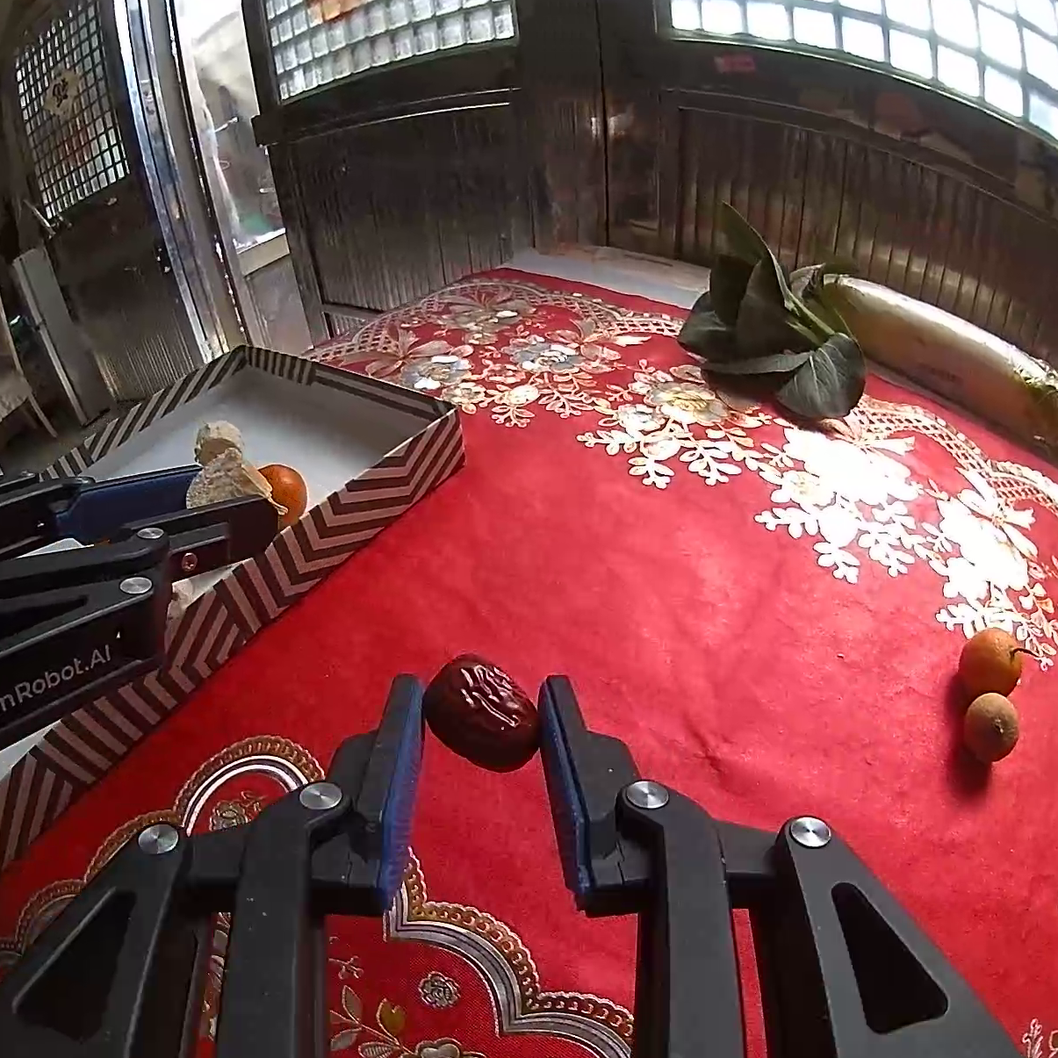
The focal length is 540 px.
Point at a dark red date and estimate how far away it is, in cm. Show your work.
Pixel: (478, 710)
Opposite edges: (435, 677), (532, 754)
Apparent size = sqrt((532 - 435)^2 + (754 - 677)^2) = 124 px
Physical size ≈ 2.7 cm
Depth = focal length * physical size / apparent size = 540 * 2.7 / 124 = 11.8 cm
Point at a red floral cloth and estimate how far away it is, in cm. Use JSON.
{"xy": [756, 600], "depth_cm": 20.6}
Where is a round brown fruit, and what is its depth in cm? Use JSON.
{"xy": [288, 489], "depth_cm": 25.0}
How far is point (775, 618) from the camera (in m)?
0.197
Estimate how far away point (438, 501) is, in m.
0.268
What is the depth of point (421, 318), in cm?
44.0
